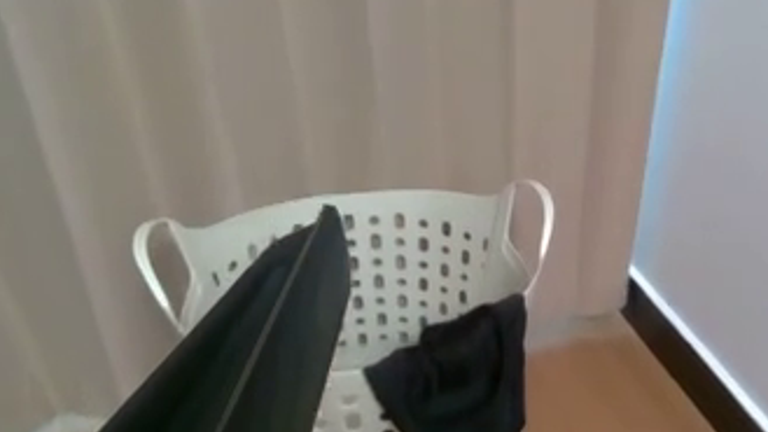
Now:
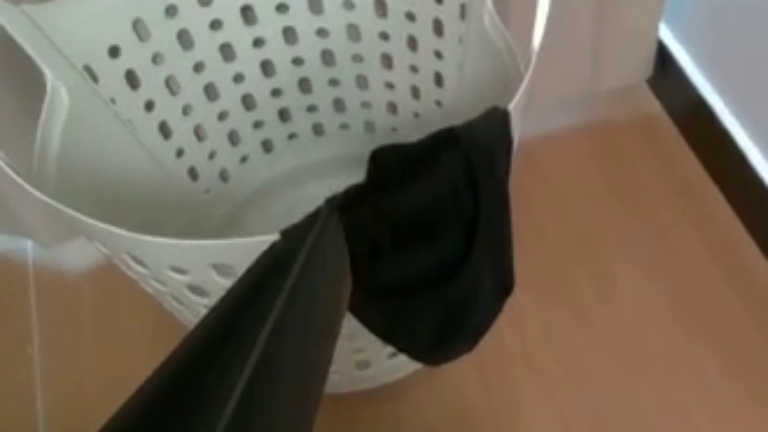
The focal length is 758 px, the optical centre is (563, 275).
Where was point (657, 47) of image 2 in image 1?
[628, 283]
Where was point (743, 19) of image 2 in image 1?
[691, 255]
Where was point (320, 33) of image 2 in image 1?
[376, 262]
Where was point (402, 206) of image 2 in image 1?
[449, 357]
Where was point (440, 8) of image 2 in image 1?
[468, 242]
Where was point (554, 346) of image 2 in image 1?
out of view
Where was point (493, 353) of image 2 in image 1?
out of view
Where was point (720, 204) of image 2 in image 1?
[684, 401]
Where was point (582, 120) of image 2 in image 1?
[570, 339]
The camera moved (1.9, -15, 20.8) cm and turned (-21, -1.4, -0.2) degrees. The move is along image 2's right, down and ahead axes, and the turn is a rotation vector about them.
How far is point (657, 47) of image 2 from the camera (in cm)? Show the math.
Same point in image 1: (628, 283)
Lens distortion: small
Corrected for the turn = (628, 283) rotated by (21, 1.4, 0.2) degrees = (652, -7)
Shift in y = -7 − 47 = -54 px
Pixels from centre = -7 − 275 = -282 px
Depth = (focal length × move down − pixels from centre × move ahead) ÷ shift = (758 × (-15) − (-282) × 20.8) ÷ (-54) = (-11370 − (-5865.6)) ÷ (-54) = -5504.4 ÷ (-54) = 101.9 cm
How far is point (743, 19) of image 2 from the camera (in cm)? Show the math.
Same point in image 1: (691, 255)
Lens distortion: small
Corrected for the turn = (691, 255) rotated by (21, 1.4, 0.2) degrees = (722, -39)
Shift in y = -39 − 19 = -58 px
Pixels from centre = -39 − 275 = -314 px
Depth = (focal length × move down − pixels from centre × move ahead) ÷ shift = (758 × (-15) − (-314) × 20.8) ÷ (-58) = (-11370 − (-6531.2)) ÷ (-58) = -4838.8 ÷ (-58) = 83.4 cm
